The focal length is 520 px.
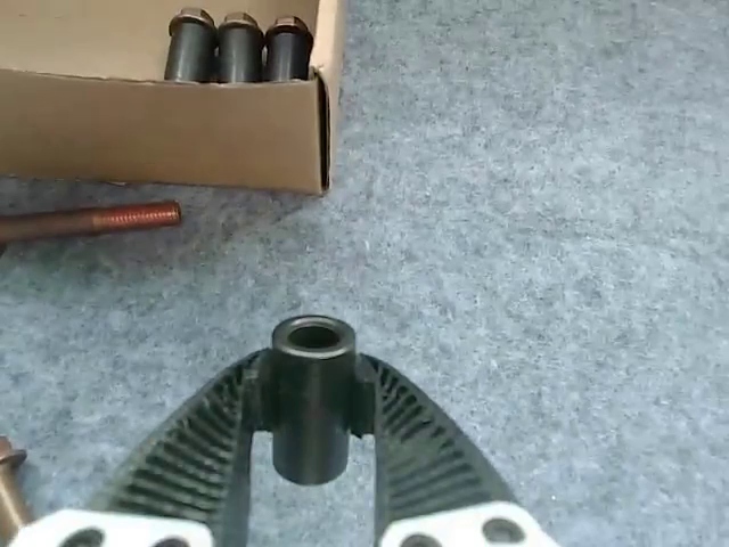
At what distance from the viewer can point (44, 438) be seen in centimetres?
16.3

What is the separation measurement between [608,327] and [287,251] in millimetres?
118

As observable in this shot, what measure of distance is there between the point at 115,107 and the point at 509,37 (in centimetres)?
17.4

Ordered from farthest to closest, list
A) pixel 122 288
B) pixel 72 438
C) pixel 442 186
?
1. pixel 442 186
2. pixel 122 288
3. pixel 72 438

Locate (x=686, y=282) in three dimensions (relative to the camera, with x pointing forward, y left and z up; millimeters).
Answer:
(192, -122, -7)

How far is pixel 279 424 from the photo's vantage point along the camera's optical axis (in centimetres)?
11.6

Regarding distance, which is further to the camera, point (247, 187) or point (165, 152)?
point (247, 187)

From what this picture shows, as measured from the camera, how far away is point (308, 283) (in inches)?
7.36

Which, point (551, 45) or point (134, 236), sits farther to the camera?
point (551, 45)

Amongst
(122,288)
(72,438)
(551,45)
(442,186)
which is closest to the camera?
(72,438)

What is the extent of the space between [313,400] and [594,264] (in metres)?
0.131

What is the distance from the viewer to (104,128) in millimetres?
164

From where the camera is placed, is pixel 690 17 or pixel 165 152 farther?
pixel 690 17

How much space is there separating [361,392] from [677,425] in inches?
4.78

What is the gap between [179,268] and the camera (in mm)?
187

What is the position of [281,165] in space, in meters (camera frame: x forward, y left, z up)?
(0.181, 0.026, 0.034)

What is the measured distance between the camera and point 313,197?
7.91 inches

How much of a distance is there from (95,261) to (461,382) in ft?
0.446

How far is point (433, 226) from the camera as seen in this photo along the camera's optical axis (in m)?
0.198

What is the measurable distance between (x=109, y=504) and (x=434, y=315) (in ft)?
0.411

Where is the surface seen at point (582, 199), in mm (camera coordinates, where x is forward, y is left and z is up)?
(204, -89, 25)

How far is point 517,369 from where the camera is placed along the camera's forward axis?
17.7cm

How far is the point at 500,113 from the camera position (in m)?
0.220
